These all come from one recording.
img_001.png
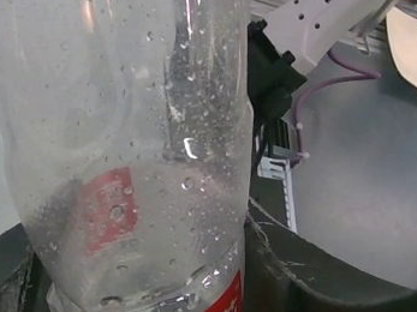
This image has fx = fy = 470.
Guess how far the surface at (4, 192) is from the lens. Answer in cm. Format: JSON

{"value_cm": 44.7}

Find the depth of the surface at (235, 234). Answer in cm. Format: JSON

{"value_cm": 9.9}

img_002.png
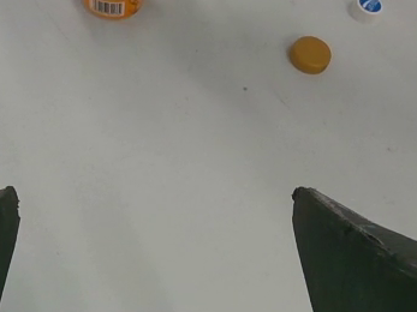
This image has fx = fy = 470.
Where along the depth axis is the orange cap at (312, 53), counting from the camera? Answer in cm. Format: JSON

{"value_cm": 47.6}

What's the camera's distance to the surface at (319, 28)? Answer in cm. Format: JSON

{"value_cm": 50.7}

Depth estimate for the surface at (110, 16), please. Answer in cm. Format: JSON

{"value_cm": 45.4}

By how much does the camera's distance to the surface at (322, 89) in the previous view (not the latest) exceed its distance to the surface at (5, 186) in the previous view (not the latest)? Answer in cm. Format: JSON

{"value_cm": 26.9}

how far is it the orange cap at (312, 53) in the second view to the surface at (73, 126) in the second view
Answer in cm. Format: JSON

{"value_cm": 24.4}

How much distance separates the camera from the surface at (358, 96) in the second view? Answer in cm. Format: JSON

{"value_cm": 47.7}

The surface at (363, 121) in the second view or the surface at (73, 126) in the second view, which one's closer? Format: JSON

{"value": "surface at (73, 126) in the second view"}

